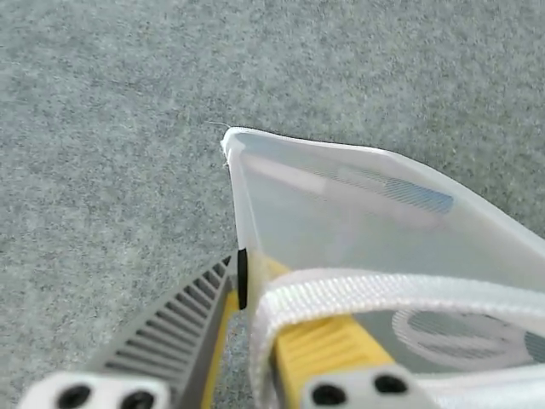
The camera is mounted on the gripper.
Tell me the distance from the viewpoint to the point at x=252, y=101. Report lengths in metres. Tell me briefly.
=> The point at x=252, y=101 appears at a camera distance of 0.306 m.
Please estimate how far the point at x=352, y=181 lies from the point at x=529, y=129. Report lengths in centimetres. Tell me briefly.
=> The point at x=352, y=181 and the point at x=529, y=129 sit about 18.9 cm from each other.
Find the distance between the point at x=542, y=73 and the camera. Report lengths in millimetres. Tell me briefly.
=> From the lens, the point at x=542, y=73 is about 346 mm away.
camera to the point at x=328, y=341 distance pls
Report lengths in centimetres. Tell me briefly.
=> From the lens, the point at x=328, y=341 is about 8.7 cm away.
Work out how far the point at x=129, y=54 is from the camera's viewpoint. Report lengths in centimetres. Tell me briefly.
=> The camera is separated from the point at x=129, y=54 by 29.4 cm.
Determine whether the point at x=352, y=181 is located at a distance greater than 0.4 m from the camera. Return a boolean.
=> False
